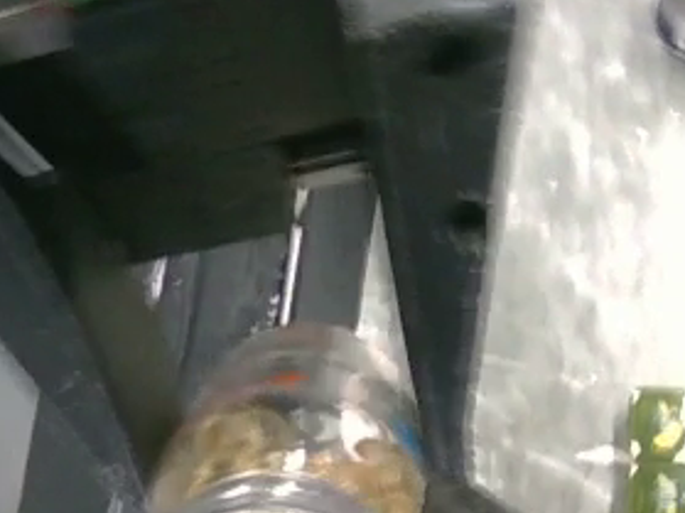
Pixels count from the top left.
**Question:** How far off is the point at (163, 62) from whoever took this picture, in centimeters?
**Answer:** 14.6 cm

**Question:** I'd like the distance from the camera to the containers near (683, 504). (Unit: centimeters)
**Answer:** 38.2 cm

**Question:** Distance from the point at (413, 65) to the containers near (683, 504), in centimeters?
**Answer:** 30.3 cm

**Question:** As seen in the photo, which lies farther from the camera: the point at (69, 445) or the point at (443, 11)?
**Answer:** the point at (69, 445)

